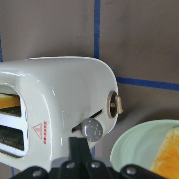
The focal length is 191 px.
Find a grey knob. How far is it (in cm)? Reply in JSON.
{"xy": [91, 129], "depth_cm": 18.7}
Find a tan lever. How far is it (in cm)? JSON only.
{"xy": [116, 104], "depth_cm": 27.0}
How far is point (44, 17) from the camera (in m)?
0.364
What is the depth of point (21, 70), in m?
0.209
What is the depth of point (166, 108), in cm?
28.2
